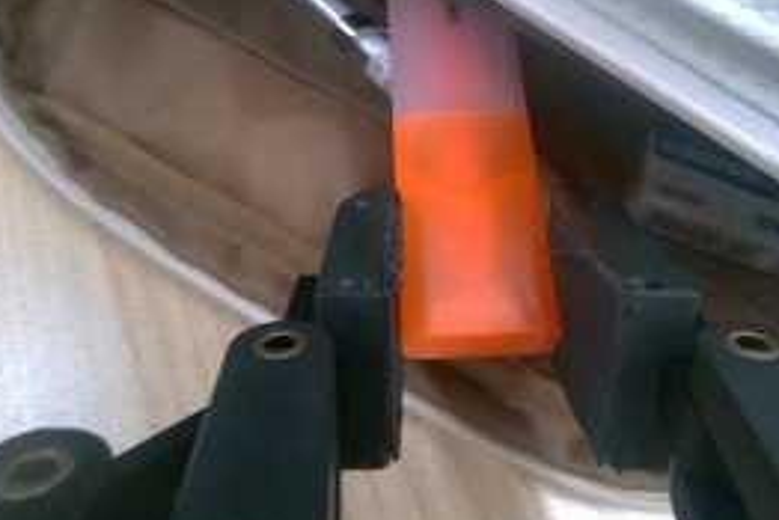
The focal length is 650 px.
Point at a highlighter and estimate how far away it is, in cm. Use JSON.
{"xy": [477, 280], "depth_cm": 8.4}
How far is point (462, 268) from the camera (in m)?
0.08
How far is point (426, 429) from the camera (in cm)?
13.0
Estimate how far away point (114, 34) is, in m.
0.16
